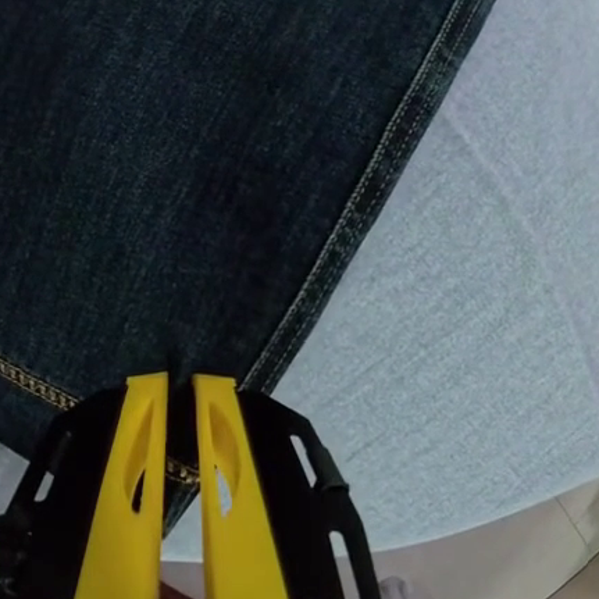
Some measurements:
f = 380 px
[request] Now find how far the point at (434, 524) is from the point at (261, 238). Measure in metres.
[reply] 0.170 m
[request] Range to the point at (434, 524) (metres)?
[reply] 0.184 m
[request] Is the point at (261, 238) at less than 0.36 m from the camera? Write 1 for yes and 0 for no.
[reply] 1
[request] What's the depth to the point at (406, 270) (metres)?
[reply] 0.165 m
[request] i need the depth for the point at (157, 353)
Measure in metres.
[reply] 0.150 m
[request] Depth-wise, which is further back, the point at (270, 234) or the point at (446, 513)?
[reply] The point at (446, 513)
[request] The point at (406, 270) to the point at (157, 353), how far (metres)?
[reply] 0.109 m
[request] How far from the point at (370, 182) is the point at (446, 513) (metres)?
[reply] 0.166 m
